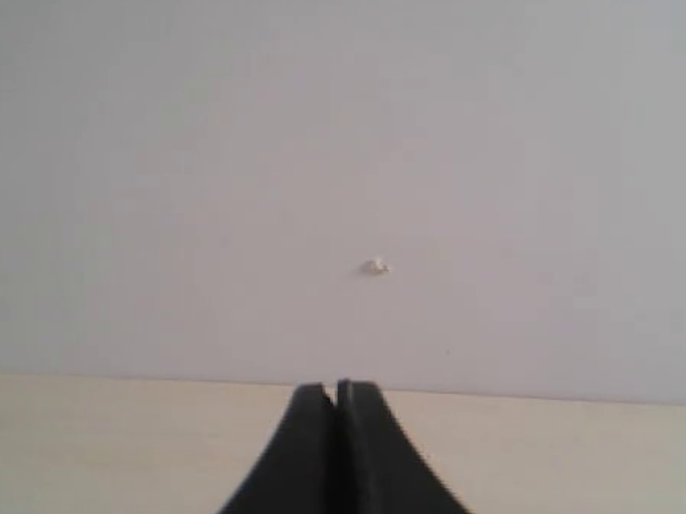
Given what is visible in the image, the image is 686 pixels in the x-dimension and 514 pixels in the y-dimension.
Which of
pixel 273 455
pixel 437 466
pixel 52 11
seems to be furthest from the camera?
pixel 437 466

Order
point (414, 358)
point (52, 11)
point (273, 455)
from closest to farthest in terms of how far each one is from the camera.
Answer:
point (273, 455) → point (52, 11) → point (414, 358)

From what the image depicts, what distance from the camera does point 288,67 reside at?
0.60 m

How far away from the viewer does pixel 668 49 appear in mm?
638

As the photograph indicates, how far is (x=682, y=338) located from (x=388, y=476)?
0.74m

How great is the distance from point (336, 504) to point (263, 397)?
60.5cm

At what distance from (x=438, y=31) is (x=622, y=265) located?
28.4 centimetres

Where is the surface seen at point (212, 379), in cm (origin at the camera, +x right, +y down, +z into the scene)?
(-12.3, 11.5, 70.2)

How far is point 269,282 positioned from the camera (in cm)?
67.4

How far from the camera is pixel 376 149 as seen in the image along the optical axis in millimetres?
640

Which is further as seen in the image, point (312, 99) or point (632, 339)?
point (632, 339)

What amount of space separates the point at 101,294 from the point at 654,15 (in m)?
0.53

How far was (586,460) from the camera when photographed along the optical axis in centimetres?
65.4

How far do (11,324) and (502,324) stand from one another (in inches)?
17.63

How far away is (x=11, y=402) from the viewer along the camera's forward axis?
0.63m

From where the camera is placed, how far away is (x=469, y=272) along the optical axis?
0.69m

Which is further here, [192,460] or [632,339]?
[632,339]

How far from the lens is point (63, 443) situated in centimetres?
58.4

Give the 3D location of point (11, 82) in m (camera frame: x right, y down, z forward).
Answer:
(-0.261, -0.137, 0.585)

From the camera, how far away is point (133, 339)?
67.8cm

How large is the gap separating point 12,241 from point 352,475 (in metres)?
0.61

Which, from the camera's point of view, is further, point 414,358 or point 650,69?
point 414,358

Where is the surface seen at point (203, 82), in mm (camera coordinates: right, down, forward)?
(-113, -141, 602)
